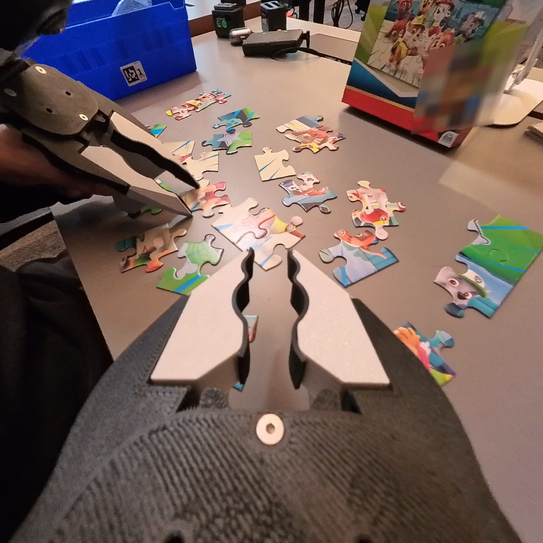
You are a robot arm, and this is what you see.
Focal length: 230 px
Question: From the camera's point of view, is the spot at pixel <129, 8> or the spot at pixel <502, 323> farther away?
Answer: The spot at pixel <129, 8>

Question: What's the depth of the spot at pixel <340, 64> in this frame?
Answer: 46.7 centimetres

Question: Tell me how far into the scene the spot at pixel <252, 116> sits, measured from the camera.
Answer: 37.4 centimetres

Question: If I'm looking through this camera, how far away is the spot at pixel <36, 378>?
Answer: 17.5 centimetres

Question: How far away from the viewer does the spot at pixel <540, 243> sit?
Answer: 21.0 centimetres

